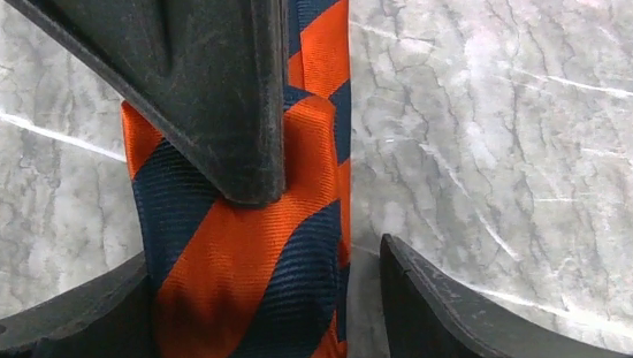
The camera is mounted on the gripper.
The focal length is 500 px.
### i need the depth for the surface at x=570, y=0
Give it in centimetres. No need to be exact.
18 centimetres.

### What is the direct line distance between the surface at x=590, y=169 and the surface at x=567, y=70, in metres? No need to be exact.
0.04 metres.

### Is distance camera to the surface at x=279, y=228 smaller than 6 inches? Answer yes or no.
Yes.

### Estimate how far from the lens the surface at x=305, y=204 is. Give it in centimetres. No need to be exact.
11 centimetres.

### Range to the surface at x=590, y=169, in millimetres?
160 millimetres.

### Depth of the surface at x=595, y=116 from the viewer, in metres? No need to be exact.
0.16 metres.

